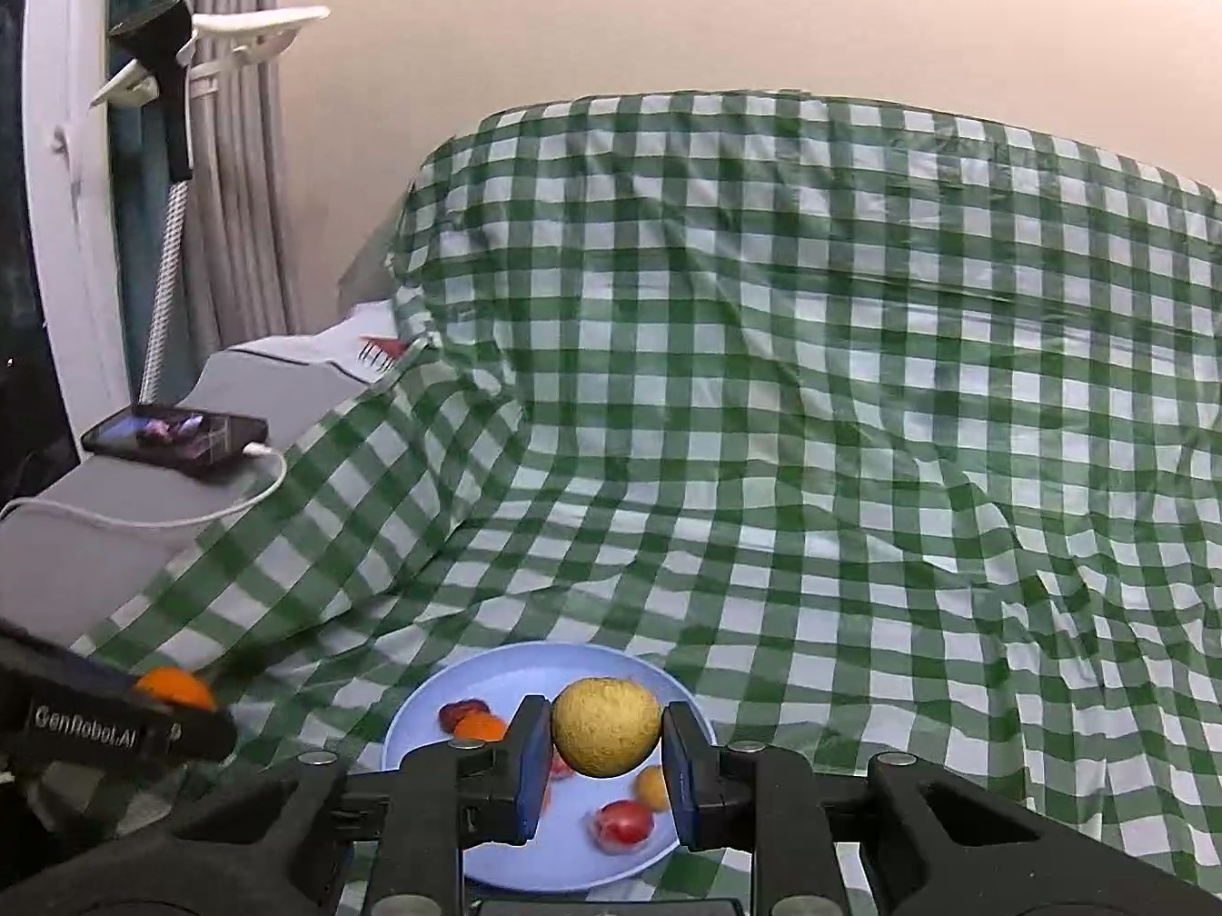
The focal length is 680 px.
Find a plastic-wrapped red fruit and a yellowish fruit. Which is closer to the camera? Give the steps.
Plastic-wrapped red fruit: pixel (621, 827), depth ≈ 34.1 cm
Yellowish fruit: pixel (606, 720), depth ≈ 13.3 cm
Comparison: 13.3 < 34.1
Closer: yellowish fruit
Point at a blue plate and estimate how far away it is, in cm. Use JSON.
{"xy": [561, 860], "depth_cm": 34.4}
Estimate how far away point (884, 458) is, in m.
0.632
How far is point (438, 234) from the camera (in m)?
0.723
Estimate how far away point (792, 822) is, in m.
0.076
